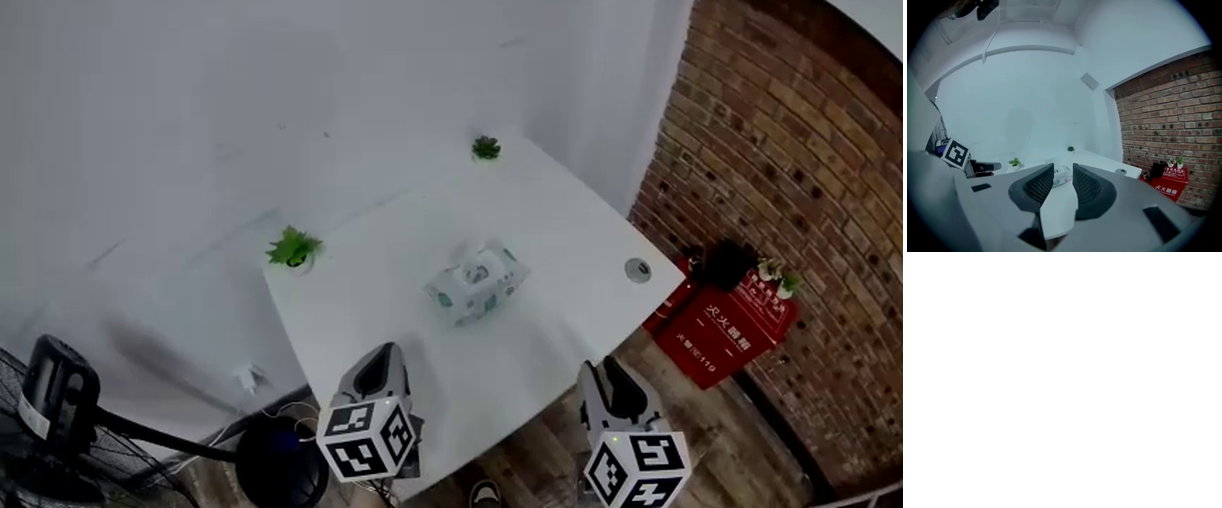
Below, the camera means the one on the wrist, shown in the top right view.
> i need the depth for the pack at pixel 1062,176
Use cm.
34.2cm
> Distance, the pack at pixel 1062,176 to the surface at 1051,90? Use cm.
73.1cm
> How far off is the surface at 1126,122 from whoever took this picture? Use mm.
712mm
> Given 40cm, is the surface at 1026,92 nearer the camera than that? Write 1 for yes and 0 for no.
0
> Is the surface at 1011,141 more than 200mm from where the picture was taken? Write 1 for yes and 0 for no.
1
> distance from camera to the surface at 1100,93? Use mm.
782mm
